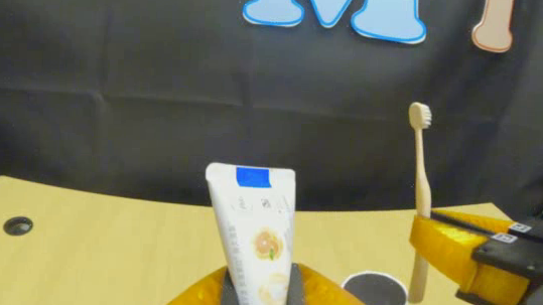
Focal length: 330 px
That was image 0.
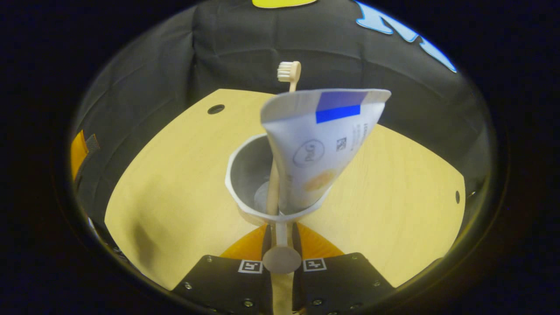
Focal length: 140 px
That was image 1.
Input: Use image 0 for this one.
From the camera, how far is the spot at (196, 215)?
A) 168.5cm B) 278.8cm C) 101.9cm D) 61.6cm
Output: D)
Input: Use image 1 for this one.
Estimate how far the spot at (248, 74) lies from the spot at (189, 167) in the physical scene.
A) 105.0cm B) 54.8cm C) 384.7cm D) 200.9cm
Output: B)
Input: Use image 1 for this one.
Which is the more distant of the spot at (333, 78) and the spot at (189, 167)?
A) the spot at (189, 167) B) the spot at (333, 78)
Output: B)
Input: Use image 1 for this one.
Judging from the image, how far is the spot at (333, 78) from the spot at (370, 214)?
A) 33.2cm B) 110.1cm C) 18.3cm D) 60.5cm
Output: D)
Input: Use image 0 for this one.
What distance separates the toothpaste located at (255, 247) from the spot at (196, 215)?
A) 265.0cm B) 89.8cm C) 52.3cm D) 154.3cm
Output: C)
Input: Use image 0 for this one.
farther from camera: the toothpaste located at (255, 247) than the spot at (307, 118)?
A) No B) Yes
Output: A)
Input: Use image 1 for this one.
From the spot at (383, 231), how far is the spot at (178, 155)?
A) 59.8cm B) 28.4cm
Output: A)
